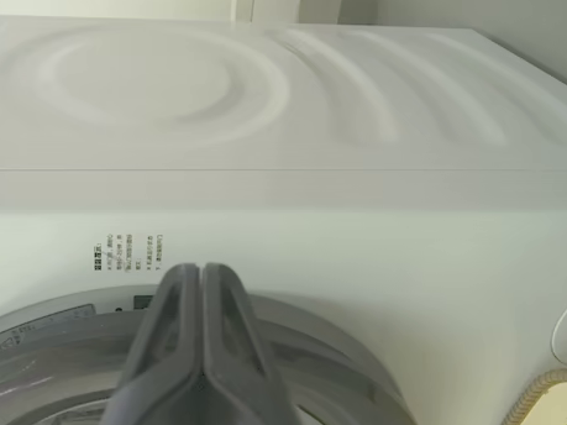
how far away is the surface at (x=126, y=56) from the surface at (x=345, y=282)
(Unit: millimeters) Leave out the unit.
342

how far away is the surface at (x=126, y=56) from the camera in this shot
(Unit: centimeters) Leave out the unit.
62.2

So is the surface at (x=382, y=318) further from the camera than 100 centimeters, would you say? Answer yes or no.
no

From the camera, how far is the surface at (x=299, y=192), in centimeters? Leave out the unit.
42.9

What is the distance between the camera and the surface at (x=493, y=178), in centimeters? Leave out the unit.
48.5

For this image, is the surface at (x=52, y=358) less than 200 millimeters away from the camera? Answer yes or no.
no

